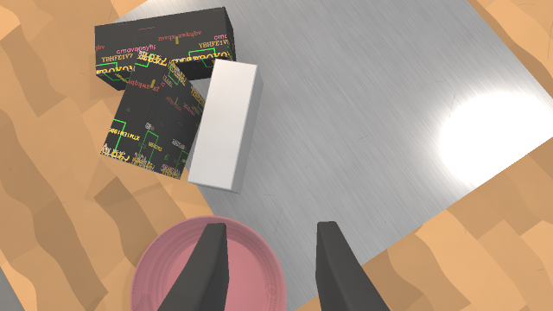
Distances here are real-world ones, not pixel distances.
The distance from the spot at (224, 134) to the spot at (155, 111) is 5.7 cm.
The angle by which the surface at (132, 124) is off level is 0°.
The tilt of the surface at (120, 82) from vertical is 0°.
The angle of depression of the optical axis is 79°.
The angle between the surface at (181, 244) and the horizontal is 51°.
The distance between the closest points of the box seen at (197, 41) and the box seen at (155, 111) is 1.4 cm.
